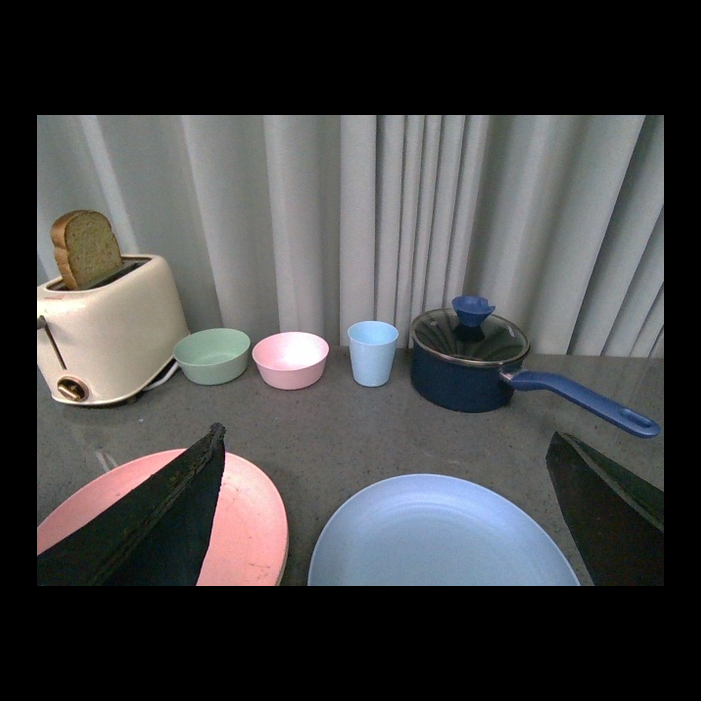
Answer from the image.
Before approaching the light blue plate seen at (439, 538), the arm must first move 7.7 cm right and 27.0 cm down.
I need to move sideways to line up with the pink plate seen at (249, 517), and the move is 10.8 cm left.
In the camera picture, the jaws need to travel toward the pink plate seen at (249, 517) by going down.
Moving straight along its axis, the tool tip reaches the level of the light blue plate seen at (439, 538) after 16.0 cm.
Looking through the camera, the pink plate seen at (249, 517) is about 37.8 cm away.
